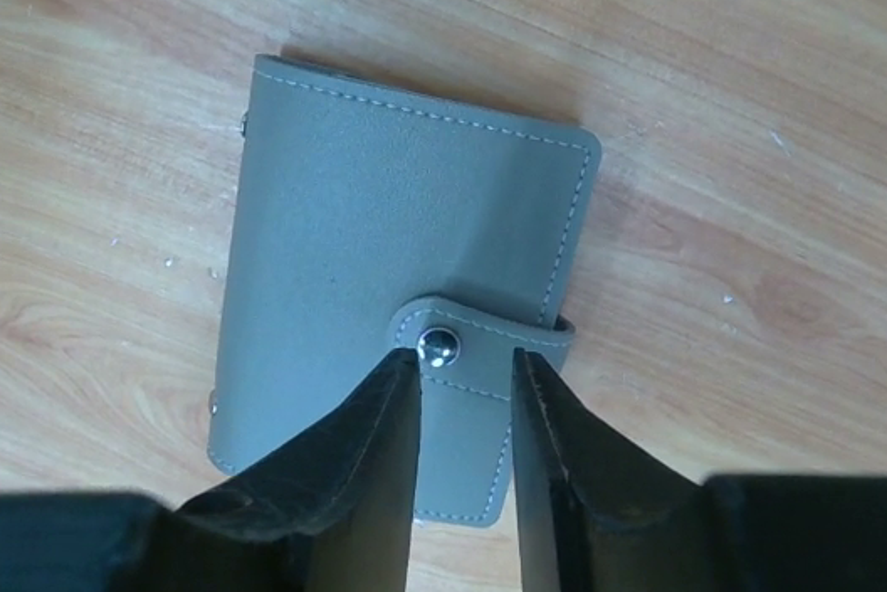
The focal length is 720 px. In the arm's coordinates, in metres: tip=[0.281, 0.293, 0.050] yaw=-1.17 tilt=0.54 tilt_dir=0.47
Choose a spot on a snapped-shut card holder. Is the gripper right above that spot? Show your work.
Snapped-shut card holder: pixel (415, 195)
Going straight down, the gripper lands at: (443, 334)
Error right in the picture ≈ -0.006 m
Error up in the picture ≈ 0.032 m
Picture right, in the arm's axes = (cos(yaw), sin(yaw)) = (cos(-1.17), sin(-1.17)) = (0.390, -0.921)
Picture up, in the arm's axes = (-sin(yaw), cos(yaw)) = (0.921, 0.390)
Move = error right × picture right + error up × picture up = -0.006 × (0.390, -0.921) + 0.032 × (0.921, 0.390) = (0.027, 0.018) m
Goal = tip + move = (0.281, 0.293) + (0.027, 0.018) = (0.308, 0.311) m
Length of the move = √(0.027² + 0.018²) = 0.032 m
Lined up (within 0.02 m)? 0.032 ≥ 0.02, so no
